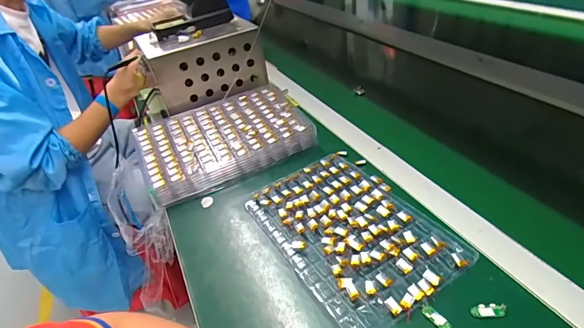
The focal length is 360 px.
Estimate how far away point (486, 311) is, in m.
0.34
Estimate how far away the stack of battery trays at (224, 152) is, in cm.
61.6
